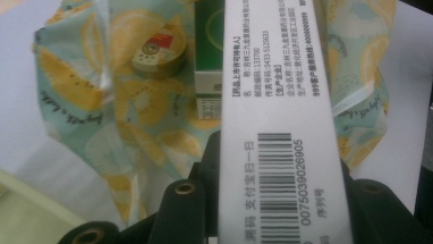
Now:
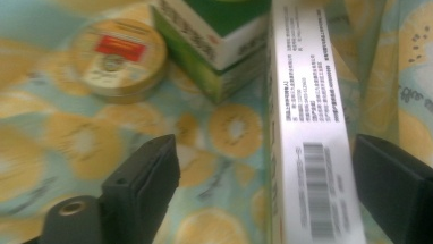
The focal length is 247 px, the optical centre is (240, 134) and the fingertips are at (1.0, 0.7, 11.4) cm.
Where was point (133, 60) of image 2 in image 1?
[165, 47]
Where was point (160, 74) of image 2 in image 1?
[184, 55]
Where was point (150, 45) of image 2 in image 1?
[175, 36]
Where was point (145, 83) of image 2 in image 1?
[174, 62]
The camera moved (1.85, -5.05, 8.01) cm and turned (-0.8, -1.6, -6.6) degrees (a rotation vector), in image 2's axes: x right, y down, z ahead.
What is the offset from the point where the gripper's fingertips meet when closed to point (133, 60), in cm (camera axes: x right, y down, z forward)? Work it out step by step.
Match in image 1: (165, 47)
Lens distortion: small
Corrected for the turn = (165, 47) rotated by (0.8, 1.6, 6.6) degrees = (183, 36)
Disparity in x = 183 - 133 = 50 px
Pixels from centre = 183 - 240 = -57 px
Depth = (focal length · move right - pixels from centre · move ahead) / disparity = (247 · 1.85 - (-57) · 8.01) / 50 = (456.95 - (-456.57)) / 50 = 913.52 / 50 = 18.3 cm
Right of the camera = (x - centre x) · depth / focal length = (133 - 240) · 18.3 / 247 = -7.9 cm
Down from the camera = (y - centre y) · depth / focal length = (60 - 134) · 18.3 / 247 = -5.5 cm
From the fingertips = (right, down, depth) - fingertips = (-7.9, -5.5, 18.3) - (1.0, 0.7, 11.4) = (-8.9, -6.2, 6.9) cm
Would the fingertips close on that exact spot? no
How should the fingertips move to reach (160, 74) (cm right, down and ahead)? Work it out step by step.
Match in image 1: (184, 55)
Lens distortion: small
Corrected for the turn = (184, 55) rotated by (0.8, 1.6, 6.6) degrees = (201, 46)
Disparity in x = 201 - 160 = 41 px
Pixels from centre = 201 - 240 = -39 px
Depth = (focal length · move right - pixels from centre · move ahead) / disparity = (247 · 1.85 - (-39) · 8.01) / 41 = (456.95 - (-312.39)) / 41 = 769.34 / 41 = 18.8 cm
Right of the camera = (x - centre x) · depth / focal length = (160 - 240) · 18.8 / 247 = -6.1 cm
Down from the camera = (y - centre y) · depth / focal length = (74 - 134) · 18.8 / 247 = -4.6 cm
From the fingertips = (right, down, depth) - fingertips = (-6.1, -4.6, 18.8) - (1.0, 0.7, 11.4) = (-7.1, -5.3, 7.4) cm
Would the fingertips close on that exact spot? no
